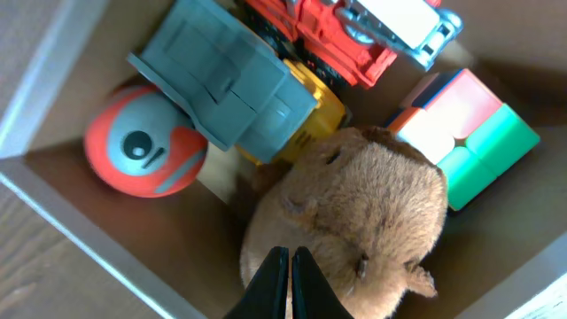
I'm curious how wide the green-and-white block seen at (502, 138) is. Give it in cm. A rough figure will do. Leave out the unit.
Answer: 3
What is the true 3D distance from the round red-and-blue toy seen at (144, 143) to the green-and-white block seen at (502, 138) in cm? A rough figure will do. Leave out the unit.
Answer: 17
How wide should I open the fingers to get around the round red-and-blue toy seen at (144, 143) in cm? A rough figure will do. Leave out the unit.
Answer: 5
